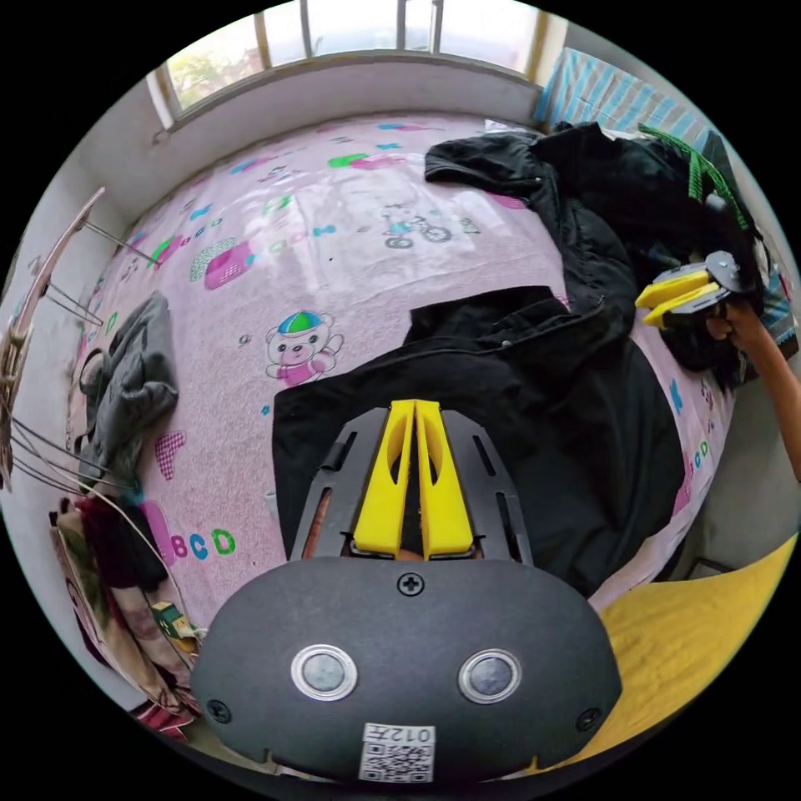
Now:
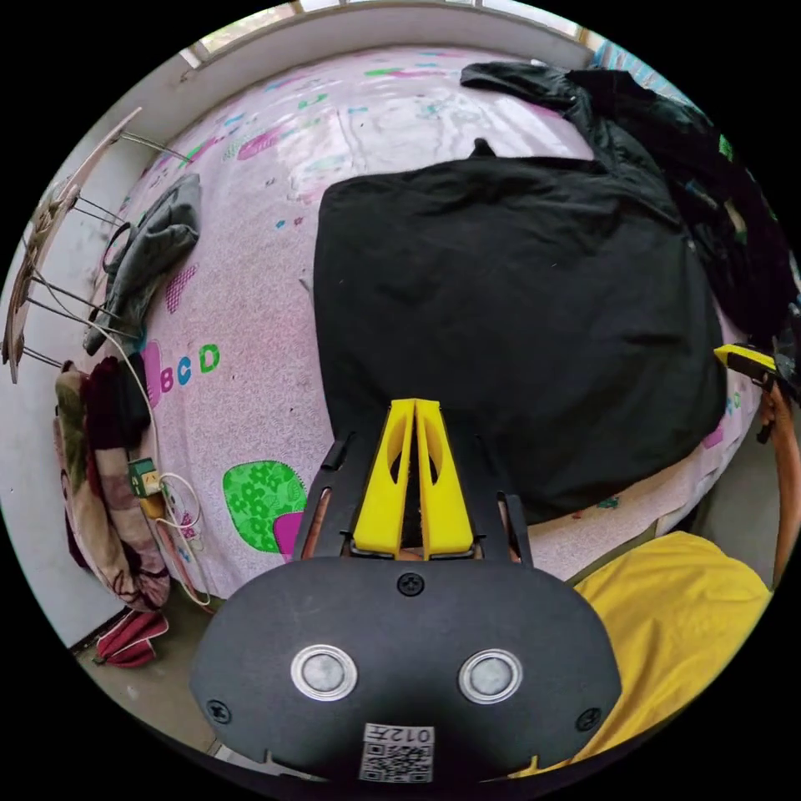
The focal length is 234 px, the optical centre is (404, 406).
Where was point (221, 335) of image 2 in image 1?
[231, 523]
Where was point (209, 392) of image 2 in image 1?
[232, 572]
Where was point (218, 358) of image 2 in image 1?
[233, 544]
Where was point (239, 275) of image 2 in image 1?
[235, 465]
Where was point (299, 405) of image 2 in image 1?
hidden
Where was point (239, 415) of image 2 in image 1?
hidden
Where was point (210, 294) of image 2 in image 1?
[208, 476]
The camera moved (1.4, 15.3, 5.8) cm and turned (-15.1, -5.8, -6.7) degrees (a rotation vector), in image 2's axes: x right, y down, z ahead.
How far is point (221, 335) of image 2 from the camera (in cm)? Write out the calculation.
In image 1: (231, 523)
Lens distortion: too large to triangulate
Estimated depth ≈ 24.1 cm
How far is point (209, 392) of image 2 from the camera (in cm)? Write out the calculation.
In image 1: (232, 572)
Lens distortion: too large to triangulate
Estimated depth ≈ 24.1 cm
